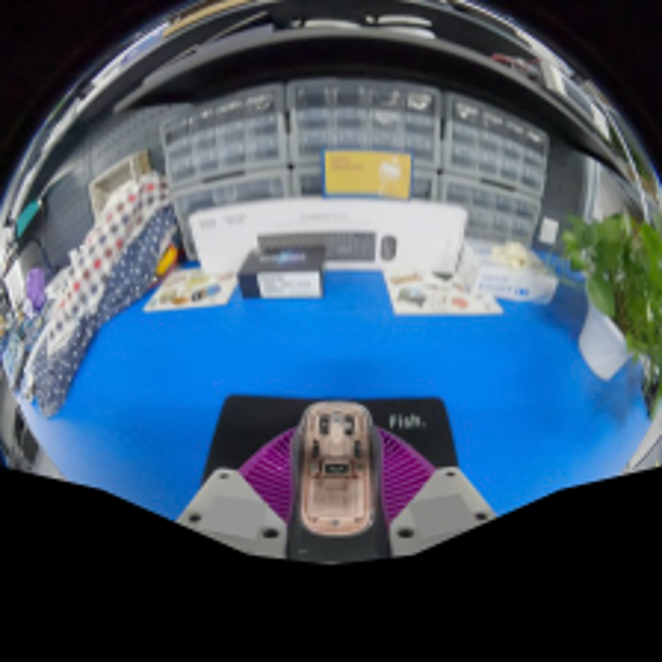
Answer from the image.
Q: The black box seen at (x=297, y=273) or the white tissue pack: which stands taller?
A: The white tissue pack
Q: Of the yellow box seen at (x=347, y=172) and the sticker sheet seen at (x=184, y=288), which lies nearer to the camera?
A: The yellow box
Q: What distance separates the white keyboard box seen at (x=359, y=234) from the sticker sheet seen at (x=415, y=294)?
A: 147 mm
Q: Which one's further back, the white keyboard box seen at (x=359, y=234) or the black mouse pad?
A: The white keyboard box
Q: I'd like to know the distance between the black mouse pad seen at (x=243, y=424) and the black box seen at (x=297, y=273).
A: 246 mm
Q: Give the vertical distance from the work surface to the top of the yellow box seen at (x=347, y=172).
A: 226 mm
